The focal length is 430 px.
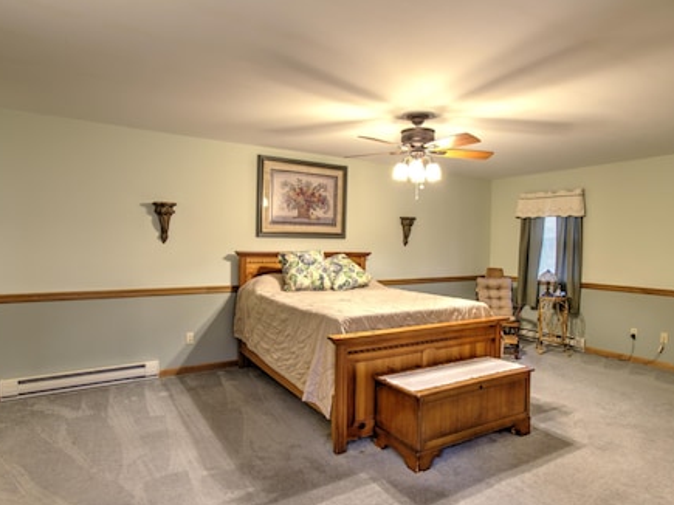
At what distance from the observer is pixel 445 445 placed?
2503mm

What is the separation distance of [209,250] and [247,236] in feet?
1.31

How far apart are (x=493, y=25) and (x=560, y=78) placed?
0.79 meters

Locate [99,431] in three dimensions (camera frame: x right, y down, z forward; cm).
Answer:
(-159, 121, 293)

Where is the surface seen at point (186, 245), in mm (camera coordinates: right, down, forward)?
(-1431, -61, 4209)

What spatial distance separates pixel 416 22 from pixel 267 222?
2.93 metres

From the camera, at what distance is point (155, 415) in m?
3.20

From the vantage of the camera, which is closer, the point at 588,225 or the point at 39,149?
the point at 39,149

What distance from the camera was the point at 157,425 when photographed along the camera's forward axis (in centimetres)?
303

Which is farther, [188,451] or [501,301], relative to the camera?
[501,301]

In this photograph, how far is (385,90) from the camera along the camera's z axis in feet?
9.10

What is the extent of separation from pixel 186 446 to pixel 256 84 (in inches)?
90.8

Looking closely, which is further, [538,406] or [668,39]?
[538,406]

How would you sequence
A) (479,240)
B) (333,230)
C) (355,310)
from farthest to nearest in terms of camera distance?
(479,240)
(333,230)
(355,310)

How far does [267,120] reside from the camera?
3.51 m

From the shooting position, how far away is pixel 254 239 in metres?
4.54

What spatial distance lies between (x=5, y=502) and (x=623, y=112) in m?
4.40

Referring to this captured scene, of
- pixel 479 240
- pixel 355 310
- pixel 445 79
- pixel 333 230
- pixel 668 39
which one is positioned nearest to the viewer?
pixel 668 39

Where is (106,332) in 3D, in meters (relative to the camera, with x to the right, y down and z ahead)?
(-2.03, 0.71, 3.88)

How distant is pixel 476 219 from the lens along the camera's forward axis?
6196 mm

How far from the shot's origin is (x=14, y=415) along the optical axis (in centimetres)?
317

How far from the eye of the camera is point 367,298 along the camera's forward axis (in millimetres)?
3780

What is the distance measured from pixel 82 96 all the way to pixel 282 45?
1.75 metres
